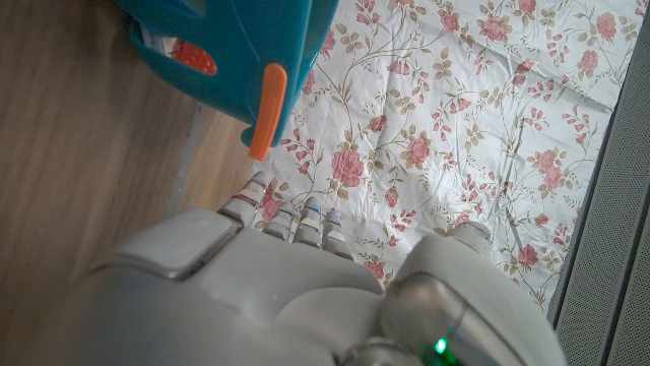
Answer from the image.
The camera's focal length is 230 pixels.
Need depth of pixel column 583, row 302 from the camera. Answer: 108.9 cm
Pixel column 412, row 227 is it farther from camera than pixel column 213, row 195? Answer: yes
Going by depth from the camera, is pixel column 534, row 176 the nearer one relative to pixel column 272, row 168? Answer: no
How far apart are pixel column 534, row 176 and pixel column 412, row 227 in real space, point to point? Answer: 35.4 cm
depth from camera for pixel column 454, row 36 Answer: 54.1 cm
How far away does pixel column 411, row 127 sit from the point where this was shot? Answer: 55.0 cm
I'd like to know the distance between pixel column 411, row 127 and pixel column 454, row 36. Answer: 22.4 cm
